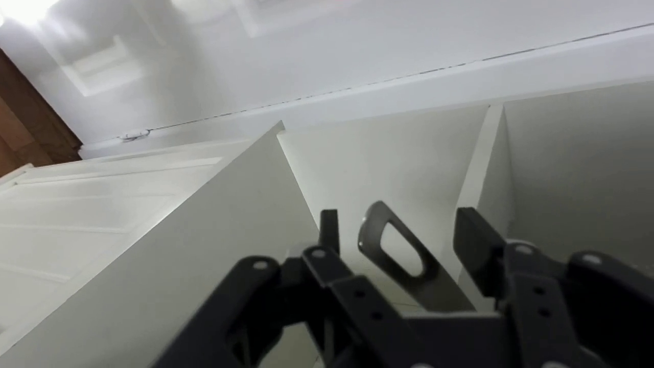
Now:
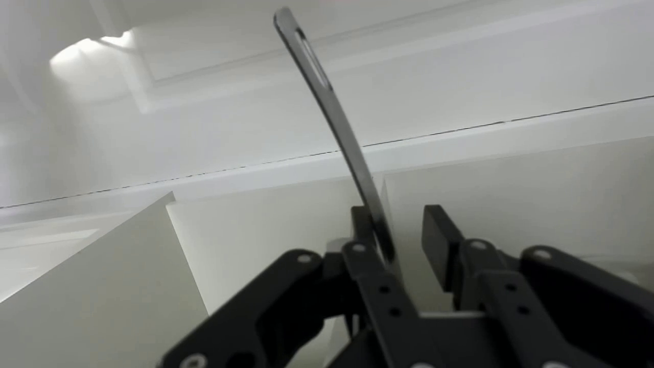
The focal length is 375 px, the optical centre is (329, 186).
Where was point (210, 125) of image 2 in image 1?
[315, 46]
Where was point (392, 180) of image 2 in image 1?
[512, 106]
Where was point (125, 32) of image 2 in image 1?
out of view
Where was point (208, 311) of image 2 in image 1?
[320, 229]
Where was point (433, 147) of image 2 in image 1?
[574, 57]
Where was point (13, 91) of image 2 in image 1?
[143, 25]
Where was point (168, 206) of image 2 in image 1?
[279, 135]
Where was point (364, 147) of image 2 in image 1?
[484, 61]
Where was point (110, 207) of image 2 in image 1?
[232, 129]
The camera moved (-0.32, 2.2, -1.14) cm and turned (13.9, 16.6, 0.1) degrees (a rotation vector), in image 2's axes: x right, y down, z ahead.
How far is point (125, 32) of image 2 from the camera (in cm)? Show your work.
In image 1: out of view, so can't triangulate
Estimated depth ≈ 52.0 cm
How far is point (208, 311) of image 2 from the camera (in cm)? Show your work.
In image 1: (320, 229)
Lens distortion: small
With the camera's turn undone = (320, 229) rotated by (-13.9, -16.6, -0.1) degrees = (203, 332)
Shift in y = 332 − 311 = 21 px
Pixels from centre = 332 − 186 = 146 px
Depth = (focal length × move down − pixels from centre × move ahead) ÷ shift = (375 × 2.2 − 146 × (-1.14)) ÷ 21 = (825 − (-166.44)) ÷ 21 = 991.44 ÷ 21 = 47.2 cm
